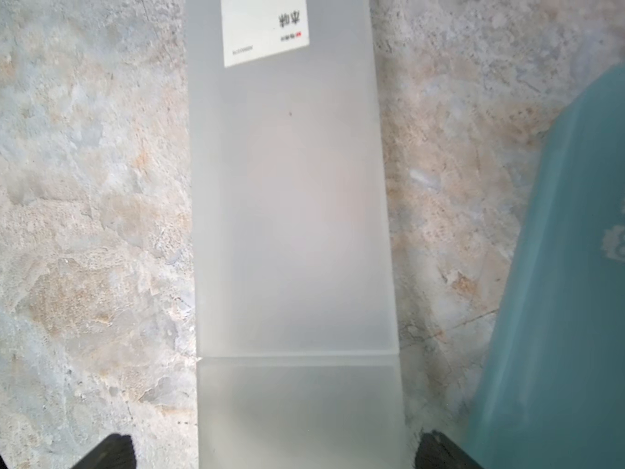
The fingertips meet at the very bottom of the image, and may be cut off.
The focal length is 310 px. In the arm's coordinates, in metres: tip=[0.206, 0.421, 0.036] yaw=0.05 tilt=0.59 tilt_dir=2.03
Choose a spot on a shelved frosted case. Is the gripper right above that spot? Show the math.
Shelved frosted case: at (300, 395)
Spot straight below the gripper: (285, 422)
Offset right in the image: about 0.005 m
Offset up in the image: about 0.010 m
Image right, in the arm's axes = (cos(yaw), sin(yaw)) = (cos(0.05), sin(0.05)) = (0.999, 0.050)
Image up, in the arm's axes = (-sin(yaw), cos(yaw)) = (-0.050, 0.999)
Move = offset right * image right + offset up * image up = 0.005 * (0.999, 0.050) + 0.010 * (-0.050, 0.999) = (0.004, 0.010) m
Goal = tip + move = (0.206, 0.421) + (0.004, 0.010) = (0.210, 0.431) m
Distance to move = sqrt(0.004^2 + 0.010^2) = 0.011 m
Lined up (within 0.02 m)? 0.011 < 0.02, so yes
